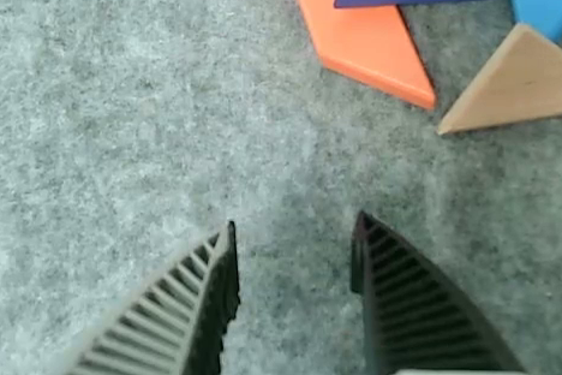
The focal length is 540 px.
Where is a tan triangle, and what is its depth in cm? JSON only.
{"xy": [530, 79], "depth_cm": 13.1}
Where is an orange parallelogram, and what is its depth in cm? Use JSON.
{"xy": [362, 43], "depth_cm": 14.3}
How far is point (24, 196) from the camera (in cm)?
15.0
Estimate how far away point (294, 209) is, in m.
0.14
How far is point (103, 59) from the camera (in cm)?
15.4
